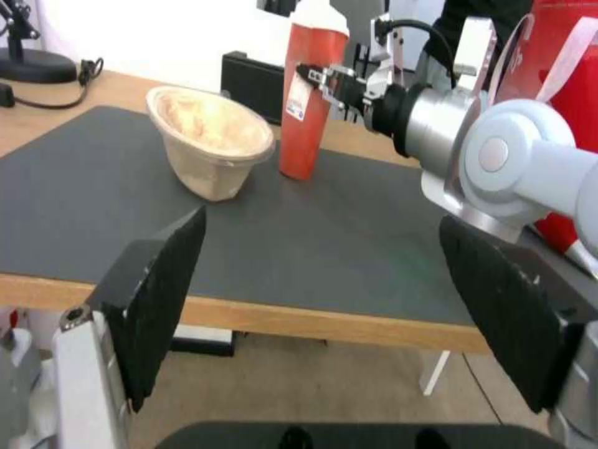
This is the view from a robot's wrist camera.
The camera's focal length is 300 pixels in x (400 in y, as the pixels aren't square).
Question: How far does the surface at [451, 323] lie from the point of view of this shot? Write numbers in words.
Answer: Thirty-two centimetres

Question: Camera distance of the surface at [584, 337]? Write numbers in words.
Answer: Seven centimetres

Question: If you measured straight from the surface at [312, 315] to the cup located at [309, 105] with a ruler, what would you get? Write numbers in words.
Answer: Twenty-five centimetres

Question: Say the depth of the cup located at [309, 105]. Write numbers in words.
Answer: Forty-five centimetres

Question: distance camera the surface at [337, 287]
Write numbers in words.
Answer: Thirty-two centimetres

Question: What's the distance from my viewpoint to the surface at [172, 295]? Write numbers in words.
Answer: Ten centimetres

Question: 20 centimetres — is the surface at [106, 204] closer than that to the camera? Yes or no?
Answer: No

